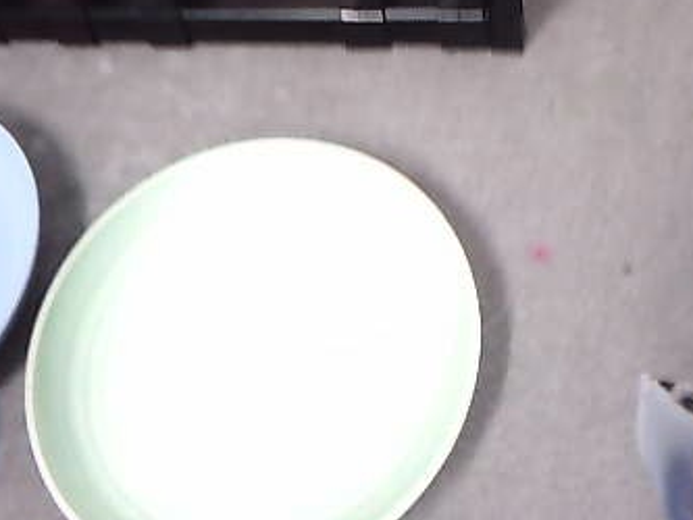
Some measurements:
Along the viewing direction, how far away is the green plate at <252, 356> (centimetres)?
The camera is 43 centimetres from the green plate at <252, 356>.

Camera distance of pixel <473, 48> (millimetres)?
470 millimetres or so.

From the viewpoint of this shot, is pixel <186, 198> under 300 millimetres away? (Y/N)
N

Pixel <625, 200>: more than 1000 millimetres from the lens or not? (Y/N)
N

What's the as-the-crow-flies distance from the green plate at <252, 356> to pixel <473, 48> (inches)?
Straight line: 7 inches.

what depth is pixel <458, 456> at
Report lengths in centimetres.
About 39 centimetres.

